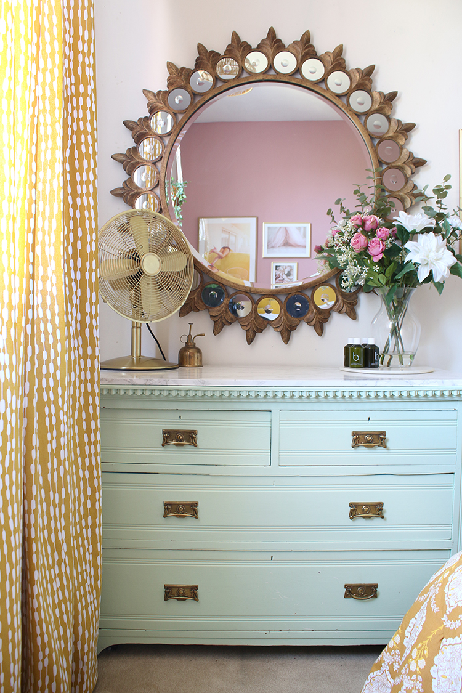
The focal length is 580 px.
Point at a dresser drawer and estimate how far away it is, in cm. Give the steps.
Pixel: (277, 511)
Edge pixels: (105, 511), (451, 511)
Size in the image = 451 - 105 = 346 px
True size ~ 89.7 cm
Distance = focal length * true size / size in the image = 580 * 89.7 / 346 = 150.4 cm
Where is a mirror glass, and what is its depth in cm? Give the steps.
Pixel: (268, 170)
Edge pixels: (187, 235), (343, 112)
Size in the image = sqrt((343 - 187)**2 + (235 - 112)**2) = 199 px
True size ~ 63.0 cm
Distance = focal length * true size / size in the image = 580 * 63.0 / 199 = 183.6 cm
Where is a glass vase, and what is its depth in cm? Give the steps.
Pixel: (396, 329)
Edge pixels: (396, 289), (397, 367)
Size in the image = sqrt((397 - 396)**2 + (367 - 289)**2) = 78 px
True size ~ 23.4 cm
Distance = focal length * true size / size in the image = 580 * 23.4 / 78 = 174.0 cm
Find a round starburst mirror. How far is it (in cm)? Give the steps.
Pixel: (263, 175)
Edge pixels: (246, 338), (305, 33)
Size in the image = sqrt((305 - 246)**2 + (338 - 33)**2) = 311 px
True size ~ 98.7 cm
Distance = focal length * true size / size in the image = 580 * 98.7 / 311 = 184.1 cm
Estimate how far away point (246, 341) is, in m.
1.888
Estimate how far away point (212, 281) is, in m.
1.868
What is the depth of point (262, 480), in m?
1.508
